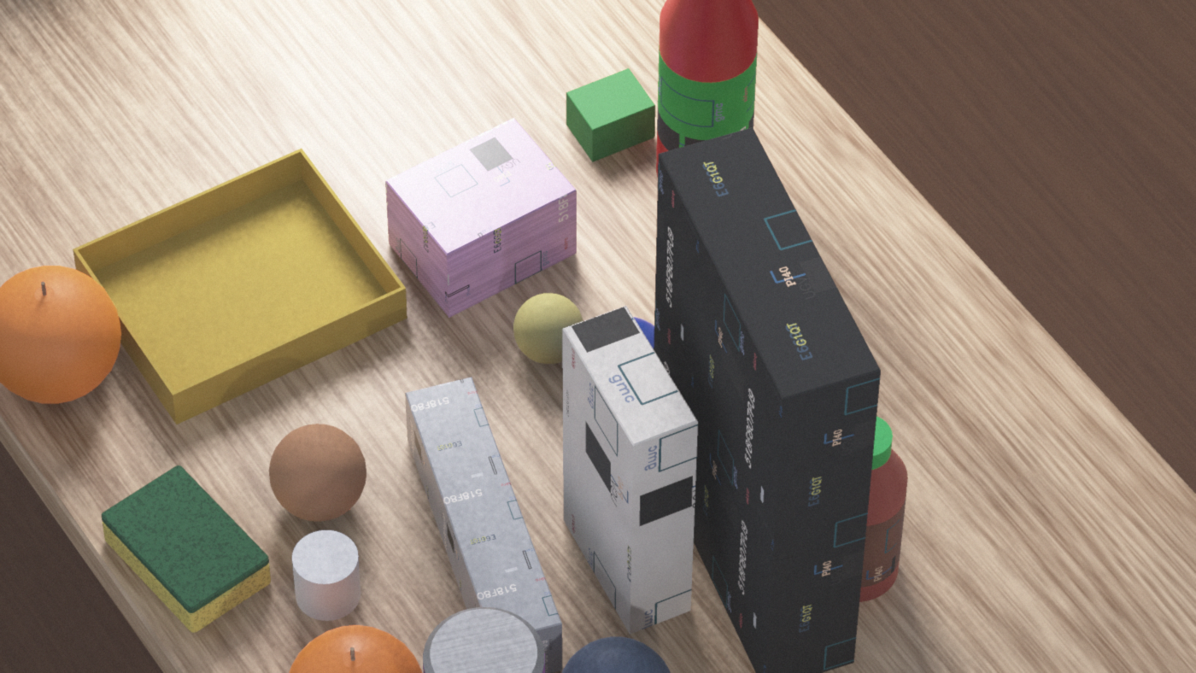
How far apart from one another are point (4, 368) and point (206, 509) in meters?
0.15

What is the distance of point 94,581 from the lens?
358.5 cm

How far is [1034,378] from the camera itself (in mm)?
2538

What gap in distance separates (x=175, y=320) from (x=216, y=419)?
79mm

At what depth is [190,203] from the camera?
2588 millimetres

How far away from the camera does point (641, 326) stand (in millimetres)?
2481

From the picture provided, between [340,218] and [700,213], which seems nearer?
[700,213]

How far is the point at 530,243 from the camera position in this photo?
2.56 metres

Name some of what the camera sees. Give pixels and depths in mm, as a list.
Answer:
- tray (243, 284): 2577 mm

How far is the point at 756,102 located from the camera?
267.7 cm

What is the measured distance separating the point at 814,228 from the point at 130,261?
16.71 inches

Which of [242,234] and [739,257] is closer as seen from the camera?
[739,257]

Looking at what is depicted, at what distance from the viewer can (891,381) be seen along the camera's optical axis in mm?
2536

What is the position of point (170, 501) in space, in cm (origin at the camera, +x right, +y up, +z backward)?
(-24.9, -9.6, -244.5)

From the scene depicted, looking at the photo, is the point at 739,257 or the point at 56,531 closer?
the point at 739,257

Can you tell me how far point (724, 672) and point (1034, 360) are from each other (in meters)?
0.30

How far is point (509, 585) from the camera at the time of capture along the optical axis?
7.819 feet

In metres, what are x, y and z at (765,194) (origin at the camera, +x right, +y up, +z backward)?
(0.090, 0.077, -2.269)
